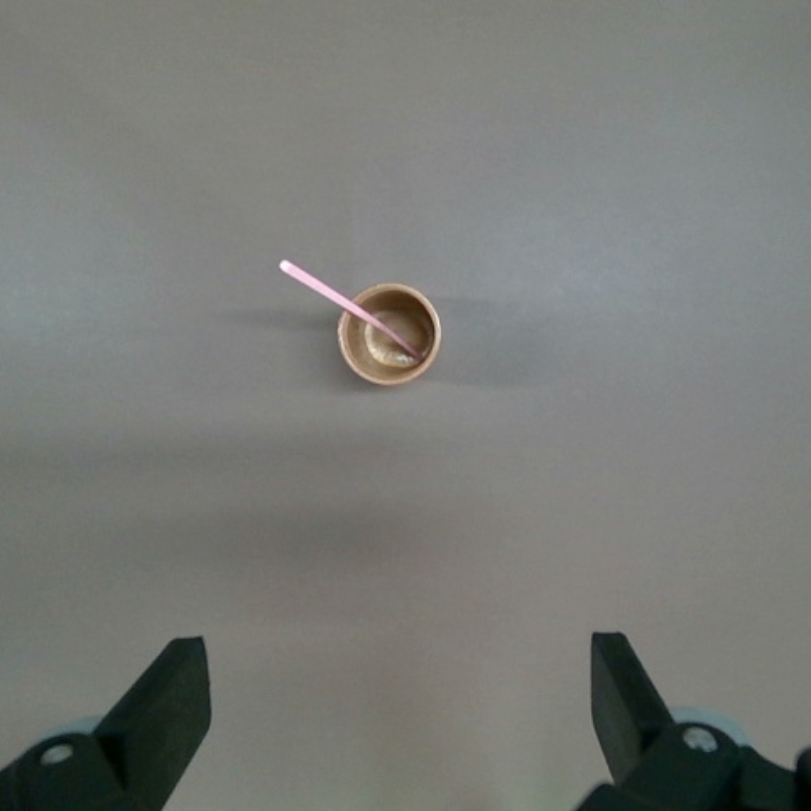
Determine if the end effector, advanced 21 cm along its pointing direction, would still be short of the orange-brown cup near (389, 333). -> Yes
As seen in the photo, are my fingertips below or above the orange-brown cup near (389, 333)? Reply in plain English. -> In the photo, the fingertips are below the orange-brown cup near (389, 333).
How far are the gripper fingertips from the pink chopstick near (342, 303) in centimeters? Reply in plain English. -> approx 36.1 cm
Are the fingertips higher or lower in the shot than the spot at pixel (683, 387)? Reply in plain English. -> The fingertips are lower in the shot.
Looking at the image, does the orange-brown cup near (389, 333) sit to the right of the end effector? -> No
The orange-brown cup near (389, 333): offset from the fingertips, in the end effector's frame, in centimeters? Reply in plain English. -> It's 3.2 cm to the left, 7.7 cm up and 41.6 cm forward in the gripper's frame.
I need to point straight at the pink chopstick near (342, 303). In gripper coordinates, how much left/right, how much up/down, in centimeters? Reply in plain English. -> To center the pink chopstick near (342, 303) on the tool axis, the gripper moves 6.2 cm to the left and 10.0 cm up.
